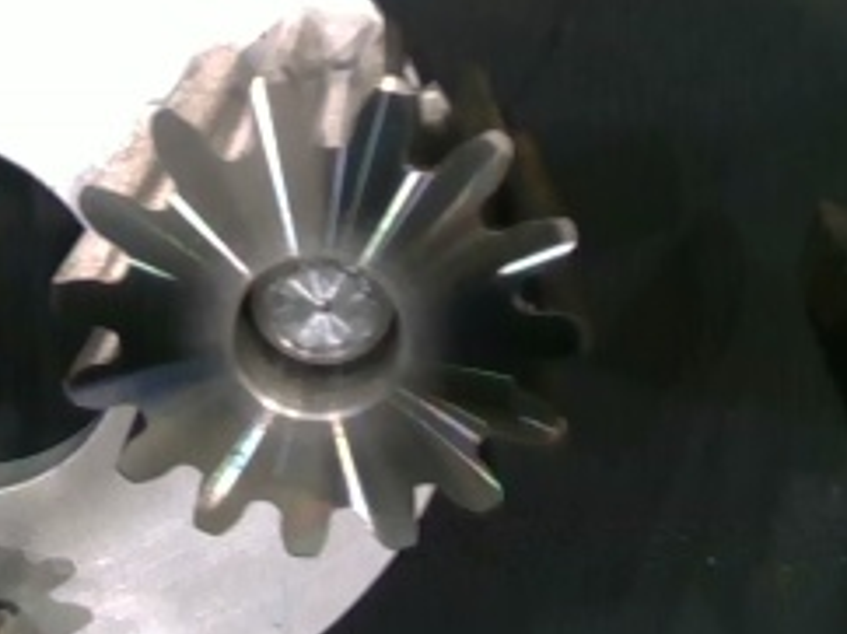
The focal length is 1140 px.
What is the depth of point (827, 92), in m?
0.13
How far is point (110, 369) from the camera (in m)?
0.11
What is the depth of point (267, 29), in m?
0.12
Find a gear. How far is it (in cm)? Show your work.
Position in the image: (309, 309)
Endpoints: (187, 464), (480, 135)
Span in the image = √((480 - 187)² + (464 - 135)²) = 441 px
Physical span ≈ 4.1 cm
Distance = focal length · physical span / span in the image = 1140 · 4.1 / 441 = 10.6 cm
